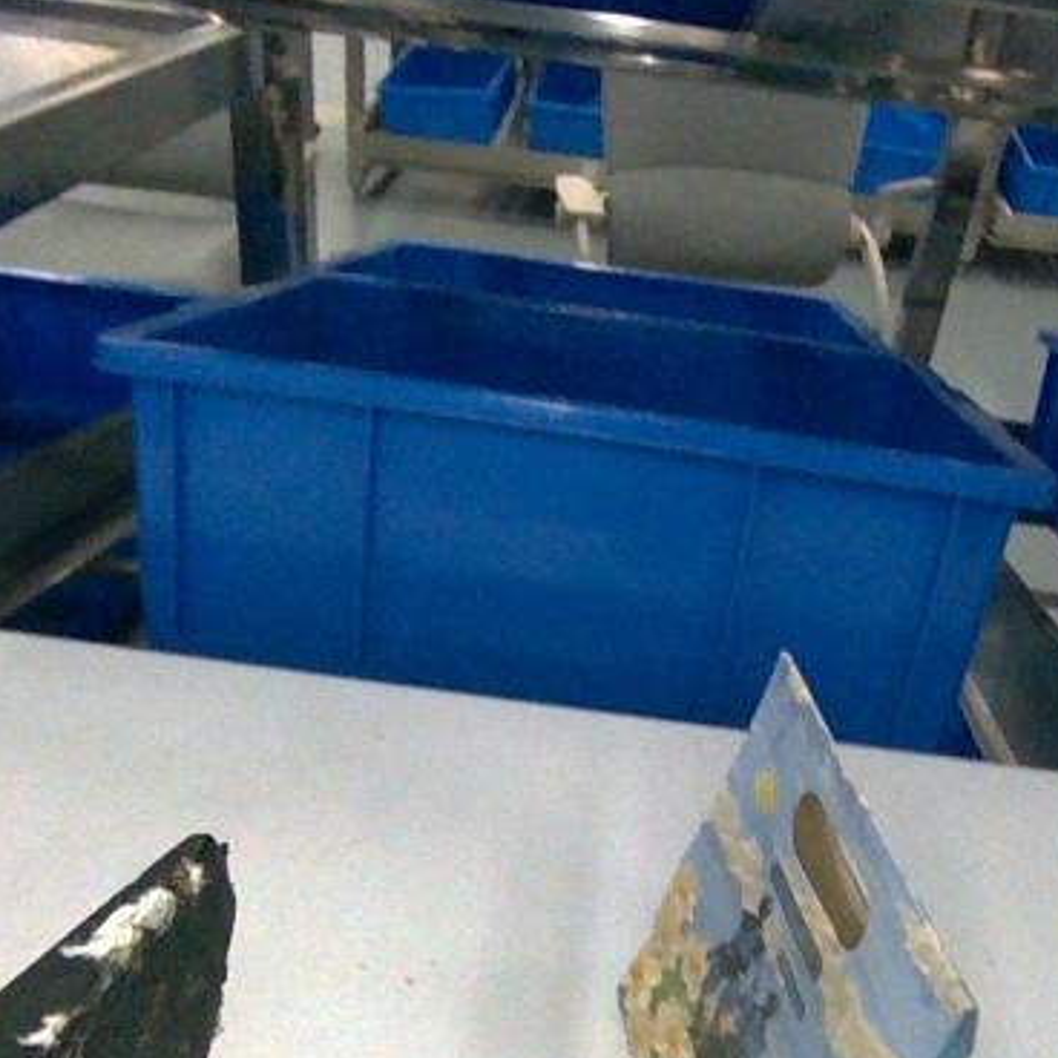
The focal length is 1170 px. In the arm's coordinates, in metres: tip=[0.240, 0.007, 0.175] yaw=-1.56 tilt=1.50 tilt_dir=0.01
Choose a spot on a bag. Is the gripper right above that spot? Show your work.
Bag: at (797, 1019)
Spot straight below the gripper: below the picture
Error right in the picture ~ 0.053 m
Error up in the picture ~ 0.117 m
Picture right, in the arm's axes = (cos(yaw), sin(yaw)) = (cos(-1.56), sin(-1.56)) = (0.011, -1.000)
Picture up, in the arm's axes = (-sin(yaw), cos(yaw)) = (1.000, 0.011)
Move = error right * picture right + error up * picture up = 0.053 * (0.011, -1.000) + 0.117 * (1.000, 0.011) = (0.118, -0.052) m
Goal = tip + move = (0.240, 0.007) + (0.118, -0.052) = (0.358, -0.045) m
Distance to move = sqrt(0.118**2 + (-0.052)**2) = 0.129 m
Lined up (within 0.02 m)? 0.129 >= 0.02, so no
